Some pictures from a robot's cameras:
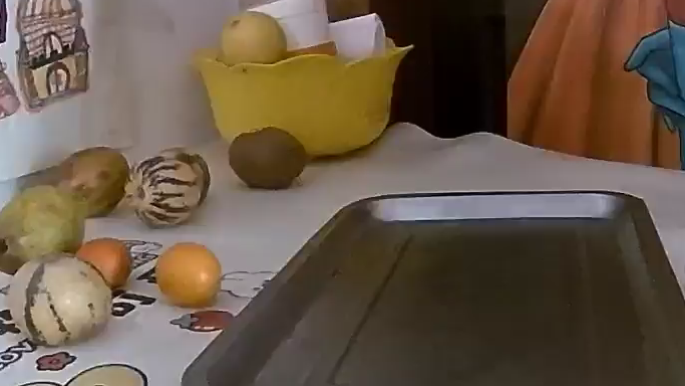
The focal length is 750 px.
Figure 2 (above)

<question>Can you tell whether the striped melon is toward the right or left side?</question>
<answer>left</answer>
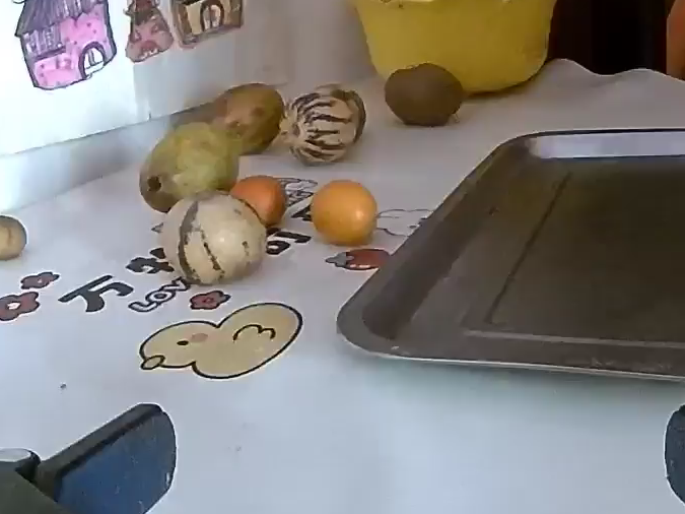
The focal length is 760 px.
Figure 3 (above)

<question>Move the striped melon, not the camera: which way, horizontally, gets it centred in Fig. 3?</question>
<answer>right</answer>
